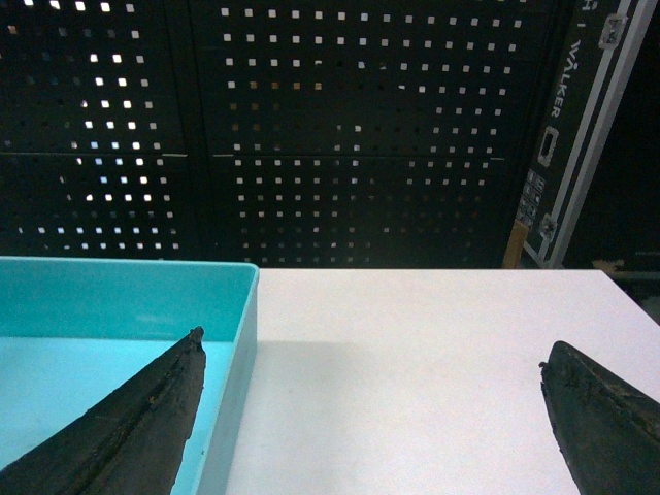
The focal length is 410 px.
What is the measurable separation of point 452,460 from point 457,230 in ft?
1.961

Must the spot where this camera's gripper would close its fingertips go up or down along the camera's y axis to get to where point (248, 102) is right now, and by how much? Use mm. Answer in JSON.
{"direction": "up", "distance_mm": 291}

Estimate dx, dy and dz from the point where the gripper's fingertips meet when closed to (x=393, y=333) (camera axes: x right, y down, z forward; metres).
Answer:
(0.058, 0.069, 0.384)

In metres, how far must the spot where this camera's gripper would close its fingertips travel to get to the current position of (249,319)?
0.285

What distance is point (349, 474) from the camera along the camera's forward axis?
0.340 metres

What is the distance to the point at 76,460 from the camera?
0.062 m

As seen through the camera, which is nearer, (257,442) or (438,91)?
(257,442)

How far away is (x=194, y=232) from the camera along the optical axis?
0.840 meters

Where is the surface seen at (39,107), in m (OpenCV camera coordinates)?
(-0.512, -0.255, 0.705)

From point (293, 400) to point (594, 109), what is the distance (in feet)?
4.497

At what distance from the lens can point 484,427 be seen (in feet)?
1.252

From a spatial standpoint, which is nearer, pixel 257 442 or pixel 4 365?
pixel 257 442

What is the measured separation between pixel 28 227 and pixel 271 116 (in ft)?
1.774

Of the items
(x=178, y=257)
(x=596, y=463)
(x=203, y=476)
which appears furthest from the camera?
(x=178, y=257)

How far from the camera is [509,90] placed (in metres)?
0.744

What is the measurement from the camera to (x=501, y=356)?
45.9cm

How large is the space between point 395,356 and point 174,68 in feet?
1.927

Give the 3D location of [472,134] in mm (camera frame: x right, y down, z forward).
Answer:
(259, -231, 782)

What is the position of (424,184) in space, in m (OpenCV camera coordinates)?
(0.175, -0.143, 0.825)

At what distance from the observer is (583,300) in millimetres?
554

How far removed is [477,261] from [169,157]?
2.219 feet

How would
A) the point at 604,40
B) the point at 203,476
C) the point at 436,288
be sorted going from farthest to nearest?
the point at 604,40 → the point at 436,288 → the point at 203,476

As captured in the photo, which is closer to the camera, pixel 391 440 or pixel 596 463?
pixel 596 463

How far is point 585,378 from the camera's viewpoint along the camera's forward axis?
0.277 ft

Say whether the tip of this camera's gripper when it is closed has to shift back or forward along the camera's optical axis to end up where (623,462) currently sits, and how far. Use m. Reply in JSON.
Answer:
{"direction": "back", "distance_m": 0.026}

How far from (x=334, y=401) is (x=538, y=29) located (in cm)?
69.5

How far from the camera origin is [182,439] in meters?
0.090
